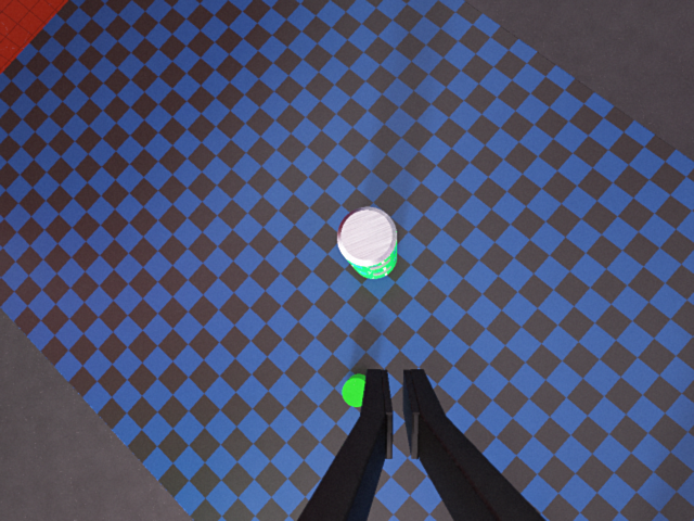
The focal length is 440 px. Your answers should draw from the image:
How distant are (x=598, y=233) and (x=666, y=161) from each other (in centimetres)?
11.3

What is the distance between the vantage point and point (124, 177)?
1.867 feet

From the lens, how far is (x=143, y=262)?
55.1 centimetres

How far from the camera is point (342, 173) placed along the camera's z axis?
0.537 meters

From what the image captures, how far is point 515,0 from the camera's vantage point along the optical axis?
141.0 cm

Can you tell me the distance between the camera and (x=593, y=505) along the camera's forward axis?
0.460 m

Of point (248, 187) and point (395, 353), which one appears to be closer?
point (395, 353)

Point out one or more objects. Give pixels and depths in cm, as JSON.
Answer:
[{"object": "cylinder", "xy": [354, 390], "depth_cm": 46.9}, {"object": "can", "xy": [369, 241], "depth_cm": 38.7}]

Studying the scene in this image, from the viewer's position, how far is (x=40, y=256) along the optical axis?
56.8cm

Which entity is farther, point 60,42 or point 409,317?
point 60,42

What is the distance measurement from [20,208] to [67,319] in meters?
0.165

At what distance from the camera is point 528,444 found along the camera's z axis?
1.558ft

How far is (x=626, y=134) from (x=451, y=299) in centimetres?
27.4

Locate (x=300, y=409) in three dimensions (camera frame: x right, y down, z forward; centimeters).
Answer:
(-5.3, 17.1, 50.6)

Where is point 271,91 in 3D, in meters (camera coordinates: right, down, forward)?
(-0.096, -0.214, 0.561)

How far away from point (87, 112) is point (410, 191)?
0.440 metres

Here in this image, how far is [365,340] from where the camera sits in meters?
0.508

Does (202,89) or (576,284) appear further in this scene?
(202,89)
